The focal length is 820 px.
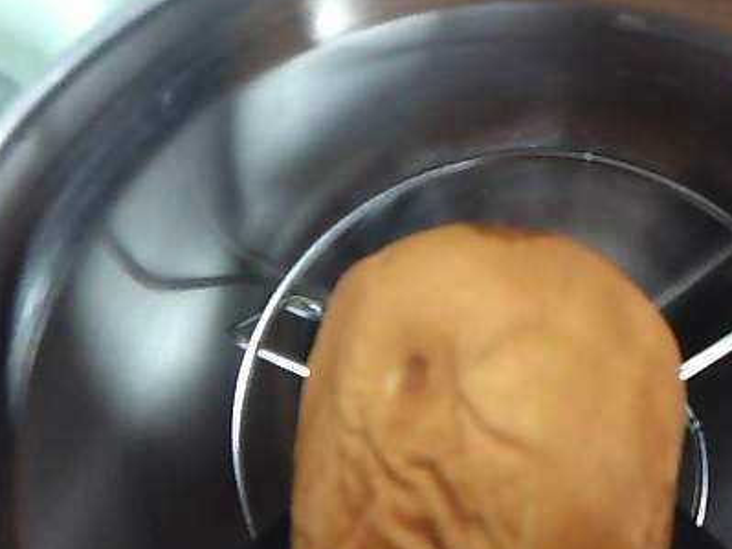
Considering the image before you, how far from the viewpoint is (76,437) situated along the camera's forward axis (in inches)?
5.44

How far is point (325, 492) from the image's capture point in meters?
0.08

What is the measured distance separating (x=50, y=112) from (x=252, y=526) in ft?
0.27

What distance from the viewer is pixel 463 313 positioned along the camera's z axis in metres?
0.09

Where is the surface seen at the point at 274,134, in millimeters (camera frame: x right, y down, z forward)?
(-15, -24, 144)

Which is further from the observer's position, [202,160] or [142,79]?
[202,160]

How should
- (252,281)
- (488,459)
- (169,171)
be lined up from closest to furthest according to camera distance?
(488,459) → (169,171) → (252,281)

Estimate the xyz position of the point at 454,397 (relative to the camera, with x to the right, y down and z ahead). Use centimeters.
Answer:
(0.9, 1.3, 8.3)

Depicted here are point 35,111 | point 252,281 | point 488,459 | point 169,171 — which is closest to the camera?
point 488,459

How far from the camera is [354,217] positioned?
0.16 m

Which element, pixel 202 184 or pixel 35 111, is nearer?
pixel 35 111

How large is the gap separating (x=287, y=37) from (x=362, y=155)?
34 millimetres

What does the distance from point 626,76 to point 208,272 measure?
0.267 feet

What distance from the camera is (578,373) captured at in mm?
82

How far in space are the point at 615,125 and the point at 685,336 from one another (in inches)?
1.77

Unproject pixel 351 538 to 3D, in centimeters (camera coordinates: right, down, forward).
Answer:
(-0.1, 2.6, 8.0)

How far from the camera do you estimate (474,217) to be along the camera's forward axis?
164 millimetres

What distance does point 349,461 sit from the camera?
85mm

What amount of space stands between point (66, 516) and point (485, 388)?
0.261 ft

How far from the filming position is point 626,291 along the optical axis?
8.9 centimetres

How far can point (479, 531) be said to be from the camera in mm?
78

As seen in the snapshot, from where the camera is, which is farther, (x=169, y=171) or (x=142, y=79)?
(x=169, y=171)
